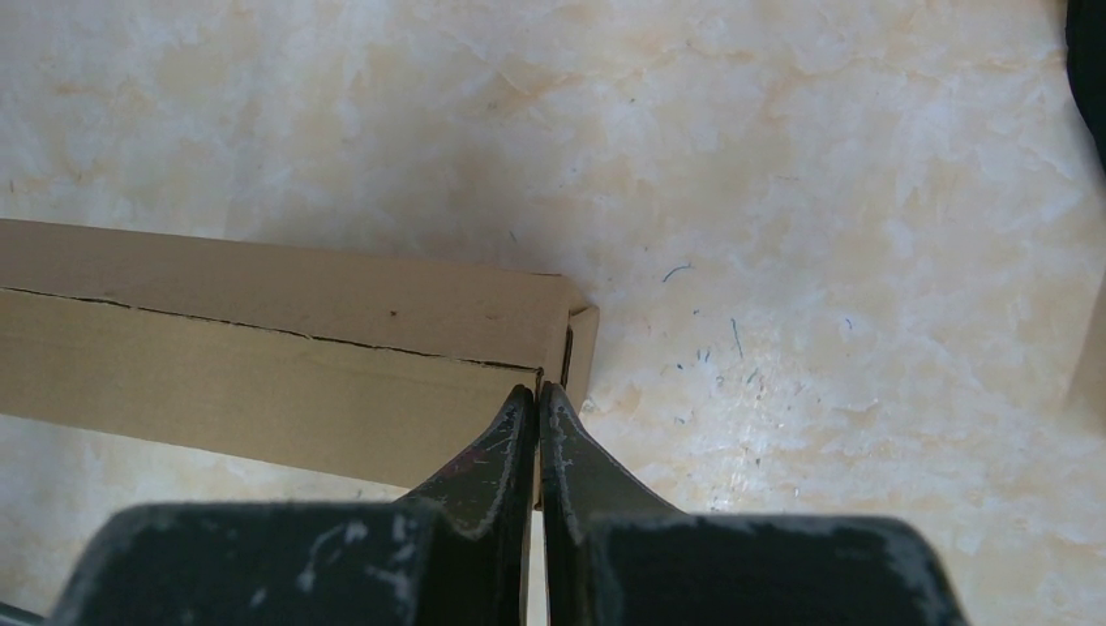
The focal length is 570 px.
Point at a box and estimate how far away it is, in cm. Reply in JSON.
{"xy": [312, 359], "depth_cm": 17.9}
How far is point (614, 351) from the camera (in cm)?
35.7
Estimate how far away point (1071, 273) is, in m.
0.321
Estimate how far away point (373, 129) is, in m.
0.366
